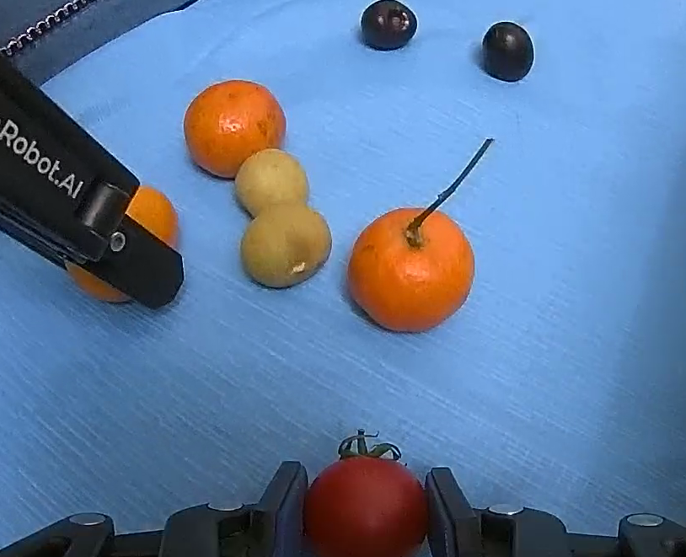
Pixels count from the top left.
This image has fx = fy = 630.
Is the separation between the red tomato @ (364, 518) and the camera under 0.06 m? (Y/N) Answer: N.
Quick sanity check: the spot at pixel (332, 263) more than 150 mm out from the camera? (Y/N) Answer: Y.
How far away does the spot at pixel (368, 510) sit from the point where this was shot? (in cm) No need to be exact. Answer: 13
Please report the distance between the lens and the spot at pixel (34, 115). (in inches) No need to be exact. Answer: 4
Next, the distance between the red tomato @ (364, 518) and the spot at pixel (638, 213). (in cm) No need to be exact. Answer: 18
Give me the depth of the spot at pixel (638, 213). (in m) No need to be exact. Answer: 0.24
